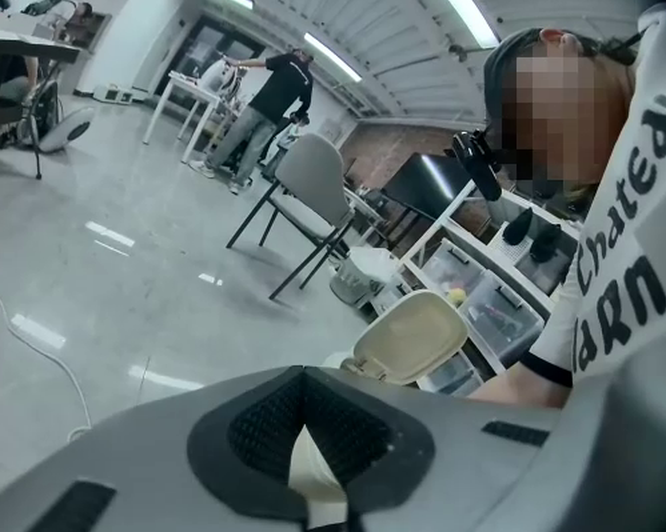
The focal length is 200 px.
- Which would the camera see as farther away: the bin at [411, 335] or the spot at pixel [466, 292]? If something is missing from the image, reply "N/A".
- The spot at pixel [466, 292]
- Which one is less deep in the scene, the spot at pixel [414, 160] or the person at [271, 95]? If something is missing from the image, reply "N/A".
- The person at [271, 95]
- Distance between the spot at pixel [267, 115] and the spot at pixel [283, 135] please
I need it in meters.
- 2.51 m
